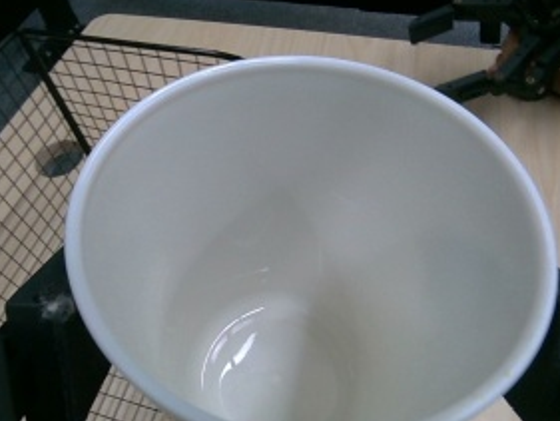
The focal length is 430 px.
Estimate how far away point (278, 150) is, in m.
0.086
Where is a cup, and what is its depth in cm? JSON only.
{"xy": [303, 266], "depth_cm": 11.1}
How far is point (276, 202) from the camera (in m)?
0.097
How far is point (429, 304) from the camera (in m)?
0.080
